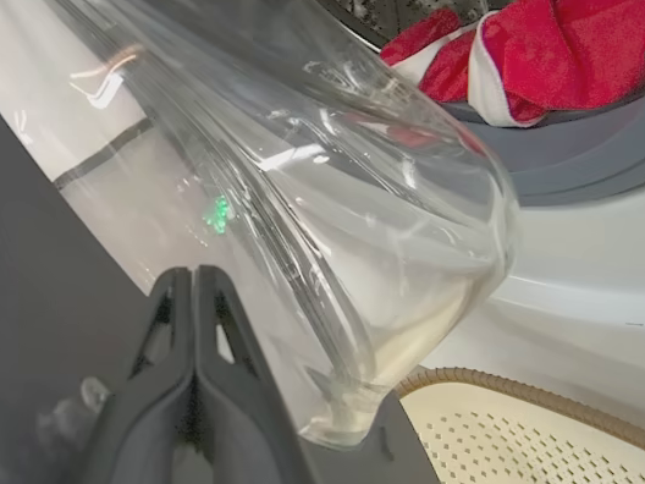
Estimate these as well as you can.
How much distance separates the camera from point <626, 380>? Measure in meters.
Approximately 0.397 m

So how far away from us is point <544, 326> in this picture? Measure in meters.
Approximately 0.419 m

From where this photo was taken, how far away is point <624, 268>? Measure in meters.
Approximately 0.353 m

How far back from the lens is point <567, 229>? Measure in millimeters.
Approximately 348 mm

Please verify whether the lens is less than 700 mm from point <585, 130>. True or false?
True

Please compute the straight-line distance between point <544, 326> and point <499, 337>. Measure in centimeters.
Approximately 5.1 cm

